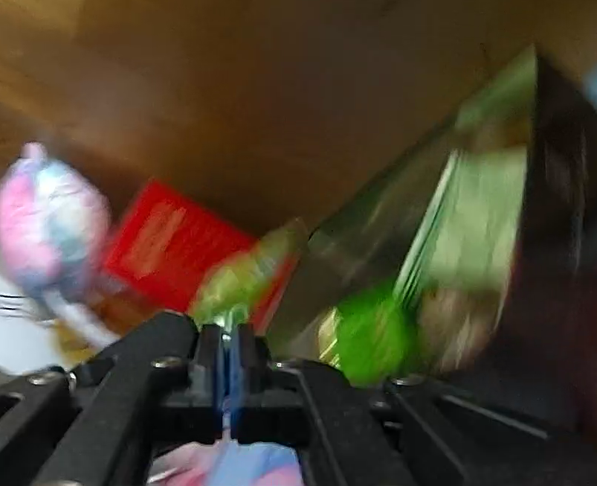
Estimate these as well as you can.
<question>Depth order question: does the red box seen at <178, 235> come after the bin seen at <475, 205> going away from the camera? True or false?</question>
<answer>True.</answer>
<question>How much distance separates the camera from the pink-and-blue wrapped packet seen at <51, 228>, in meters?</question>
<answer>0.497 meters.</answer>
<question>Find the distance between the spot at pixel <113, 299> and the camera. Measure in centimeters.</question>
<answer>The camera is 49.3 centimeters from the spot at pixel <113, 299>.</answer>
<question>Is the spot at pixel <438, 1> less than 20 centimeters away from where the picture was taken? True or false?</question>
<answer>False.</answer>
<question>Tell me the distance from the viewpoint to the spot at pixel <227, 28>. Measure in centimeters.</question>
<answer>It's about 36.6 centimeters away.</answer>
